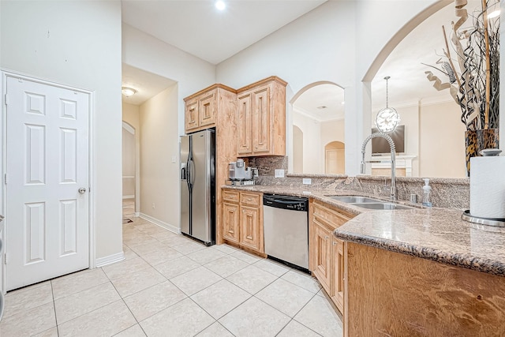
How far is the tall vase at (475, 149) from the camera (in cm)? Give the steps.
Opposite edges: (469, 130), (469, 176)
Physical size ≈ 25.7 cm
Size in pixels = 176 - 130 = 46 px
Focal length ≈ 210 px
Depth = focal length * physical size / size in pixels = 210 * 25.7 / 46 = 117.3 cm
